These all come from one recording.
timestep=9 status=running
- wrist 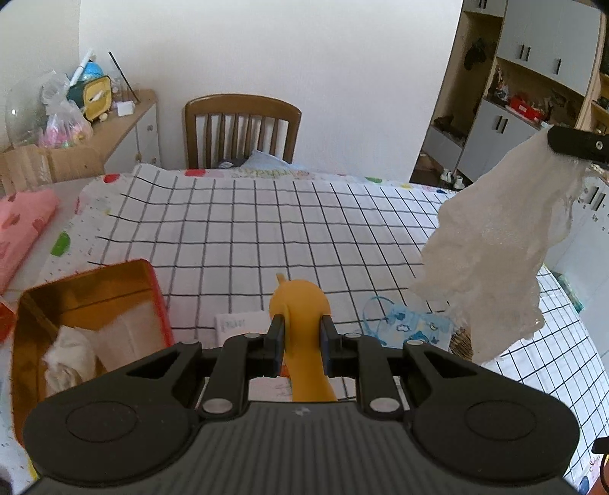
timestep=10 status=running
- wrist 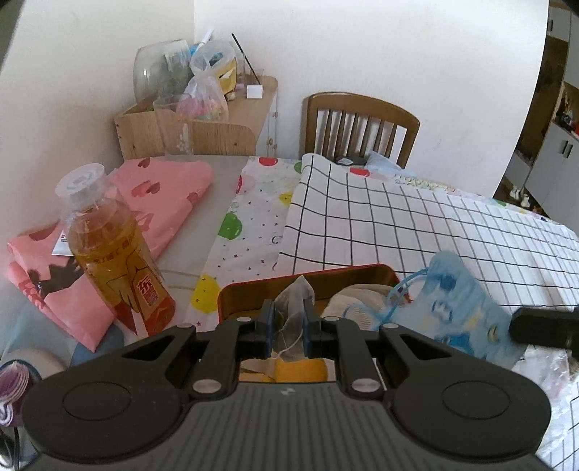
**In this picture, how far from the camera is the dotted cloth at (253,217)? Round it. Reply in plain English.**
In this image, the depth of the dotted cloth at (253,217) is roughly 42cm.

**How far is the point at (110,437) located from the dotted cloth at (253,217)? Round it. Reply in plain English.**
Taking depth into account, the point at (110,437) and the dotted cloth at (253,217) are 39cm apart.

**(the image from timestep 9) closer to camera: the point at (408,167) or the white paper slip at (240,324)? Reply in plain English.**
Of the point at (408,167) and the white paper slip at (240,324), nearest the camera position is the white paper slip at (240,324).

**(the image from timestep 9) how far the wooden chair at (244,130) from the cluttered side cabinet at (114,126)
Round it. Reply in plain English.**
The distance separating the wooden chair at (244,130) and the cluttered side cabinet at (114,126) is roughly 54cm.

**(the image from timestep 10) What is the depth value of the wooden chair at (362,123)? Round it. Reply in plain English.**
The z-distance from the camera to the wooden chair at (362,123) is 103cm.

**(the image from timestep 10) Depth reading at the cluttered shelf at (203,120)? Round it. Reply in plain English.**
The camera sees the cluttered shelf at (203,120) at a depth of 53cm.

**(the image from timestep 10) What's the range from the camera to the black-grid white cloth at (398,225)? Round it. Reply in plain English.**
The picture puts the black-grid white cloth at (398,225) at a depth of 42cm.

